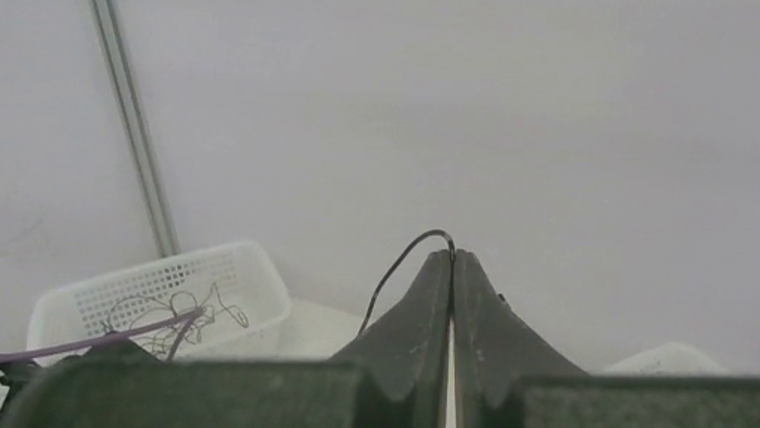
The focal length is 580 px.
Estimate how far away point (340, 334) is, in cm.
100.2
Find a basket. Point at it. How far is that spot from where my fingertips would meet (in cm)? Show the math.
Where the fingertips would meet: pixel (448, 262), depth ≈ 14.9 cm
Basket: pixel (231, 281), depth ≈ 106.7 cm
Ahead = object depth − fingertip depth = 106.7 − 14.9 = 91.8 cm
Right of the fingertips ≈ -41.0 cm
Down from the fingertips ≈ 14.4 cm
Straight-line distance = √(ahead² + right² + down²) = √(91.8² + (-41.0)² + 14.4²) = 101.6 cm
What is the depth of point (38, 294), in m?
0.922
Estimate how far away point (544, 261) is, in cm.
84.3
